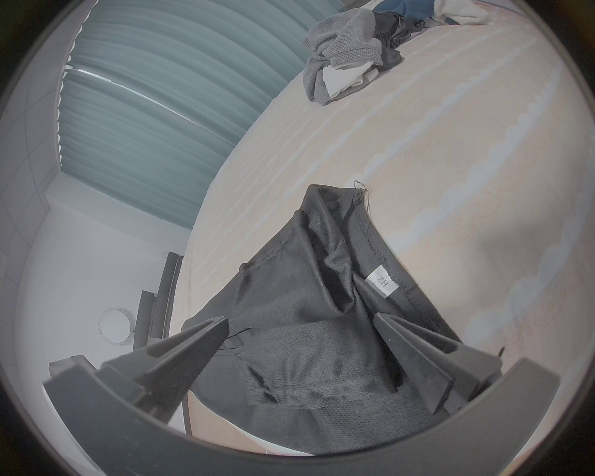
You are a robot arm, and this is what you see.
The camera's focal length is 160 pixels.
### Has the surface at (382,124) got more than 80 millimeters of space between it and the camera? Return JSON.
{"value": true}

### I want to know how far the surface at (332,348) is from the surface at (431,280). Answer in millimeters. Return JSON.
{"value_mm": 85}

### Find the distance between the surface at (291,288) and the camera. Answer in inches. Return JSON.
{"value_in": 5.9}

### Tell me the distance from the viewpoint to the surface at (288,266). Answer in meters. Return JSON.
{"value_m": 0.168}

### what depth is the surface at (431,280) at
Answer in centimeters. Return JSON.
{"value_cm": 8.3}

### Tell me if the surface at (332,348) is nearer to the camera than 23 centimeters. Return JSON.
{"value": true}

